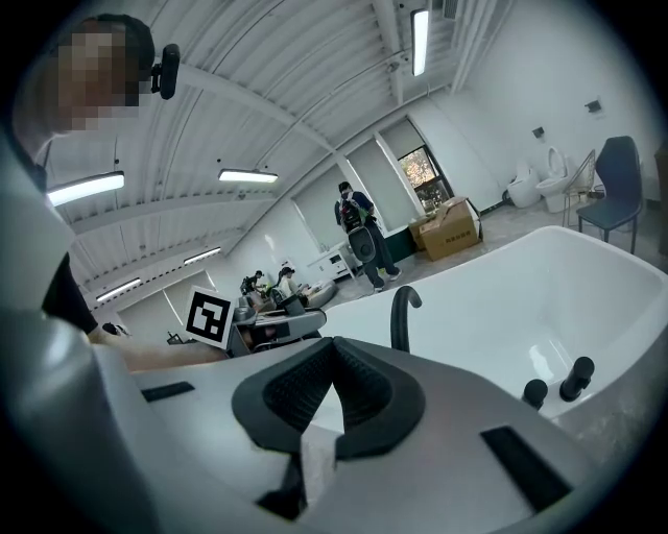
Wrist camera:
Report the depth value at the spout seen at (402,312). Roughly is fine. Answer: Approximately 20 centimetres.
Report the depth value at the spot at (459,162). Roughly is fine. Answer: Approximately 229 centimetres.
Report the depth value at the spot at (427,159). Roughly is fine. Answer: Approximately 268 centimetres.
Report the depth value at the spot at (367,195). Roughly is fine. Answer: Approximately 325 centimetres.
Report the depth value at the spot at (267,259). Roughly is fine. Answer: Approximately 460 centimetres.
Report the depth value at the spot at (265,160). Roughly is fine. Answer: Approximately 234 centimetres.
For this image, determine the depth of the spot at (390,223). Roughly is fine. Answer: Maybe 334 centimetres.
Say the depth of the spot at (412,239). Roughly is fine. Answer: 273 centimetres from the camera.
